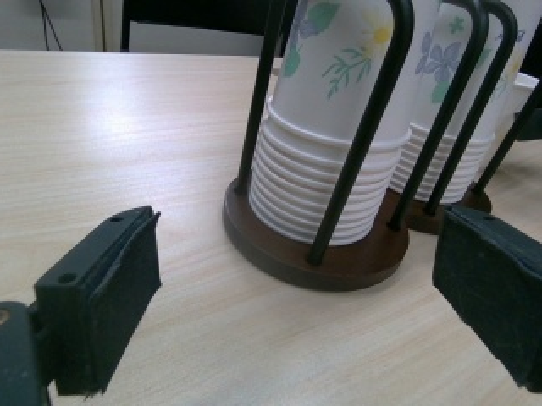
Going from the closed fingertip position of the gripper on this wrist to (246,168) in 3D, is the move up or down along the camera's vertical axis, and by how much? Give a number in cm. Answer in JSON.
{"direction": "up", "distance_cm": 2.7}

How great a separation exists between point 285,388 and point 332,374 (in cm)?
2.1

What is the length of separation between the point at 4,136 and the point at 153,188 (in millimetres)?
116

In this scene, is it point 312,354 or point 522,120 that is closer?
point 312,354

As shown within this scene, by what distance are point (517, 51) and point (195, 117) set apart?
0.778 feet

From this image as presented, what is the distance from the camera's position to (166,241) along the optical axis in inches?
7.41

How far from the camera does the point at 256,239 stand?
0.18m

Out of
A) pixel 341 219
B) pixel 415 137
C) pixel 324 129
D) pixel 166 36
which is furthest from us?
pixel 166 36

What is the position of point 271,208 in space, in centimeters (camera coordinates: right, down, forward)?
(0.0, 0.3, 18.6)

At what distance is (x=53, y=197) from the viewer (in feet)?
0.66

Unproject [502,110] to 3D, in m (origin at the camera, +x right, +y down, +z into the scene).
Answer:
(0.139, -0.056, 0.225)

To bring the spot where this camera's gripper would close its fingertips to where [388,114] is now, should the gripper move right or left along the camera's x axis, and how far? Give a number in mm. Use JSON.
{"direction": "right", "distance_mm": 43}

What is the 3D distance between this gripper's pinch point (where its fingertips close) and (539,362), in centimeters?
6.6

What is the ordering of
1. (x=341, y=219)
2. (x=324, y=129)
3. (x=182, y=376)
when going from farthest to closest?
(x=341, y=219) > (x=324, y=129) > (x=182, y=376)

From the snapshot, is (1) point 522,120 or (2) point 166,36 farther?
(2) point 166,36

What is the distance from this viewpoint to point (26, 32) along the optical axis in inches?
48.64

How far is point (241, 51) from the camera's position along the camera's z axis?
1.70 meters

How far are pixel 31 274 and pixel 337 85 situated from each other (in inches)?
5.99

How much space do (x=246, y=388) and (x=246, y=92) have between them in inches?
13.35

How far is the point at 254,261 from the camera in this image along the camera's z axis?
0.18 m

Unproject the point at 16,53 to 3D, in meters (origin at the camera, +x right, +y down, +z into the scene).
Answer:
(-0.275, -0.161, 0.385)

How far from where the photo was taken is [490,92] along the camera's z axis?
19.5cm

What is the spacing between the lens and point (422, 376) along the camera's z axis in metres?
0.15

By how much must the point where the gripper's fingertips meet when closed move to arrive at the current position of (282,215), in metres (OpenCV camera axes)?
(-0.001, -0.001, 0.069)

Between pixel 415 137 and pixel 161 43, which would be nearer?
pixel 415 137

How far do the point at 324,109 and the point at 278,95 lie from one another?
0.03m

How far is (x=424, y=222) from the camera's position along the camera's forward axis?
232 mm
